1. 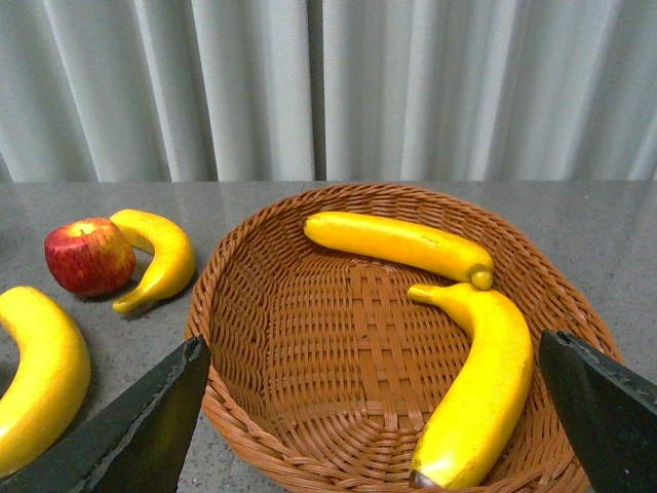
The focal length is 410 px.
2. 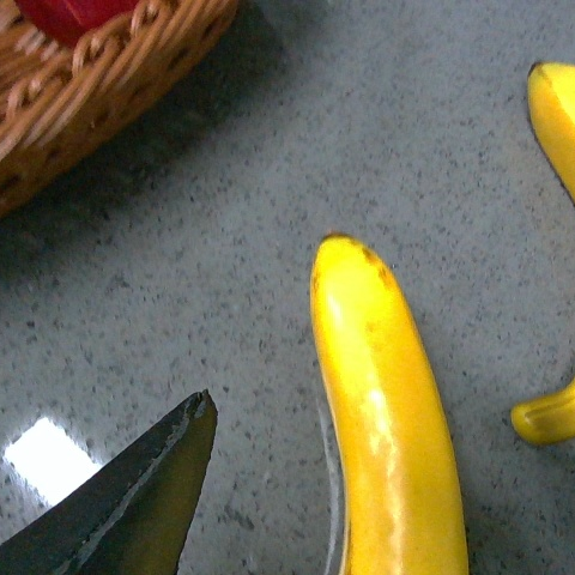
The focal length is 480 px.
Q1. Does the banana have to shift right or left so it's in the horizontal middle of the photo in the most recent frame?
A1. Left

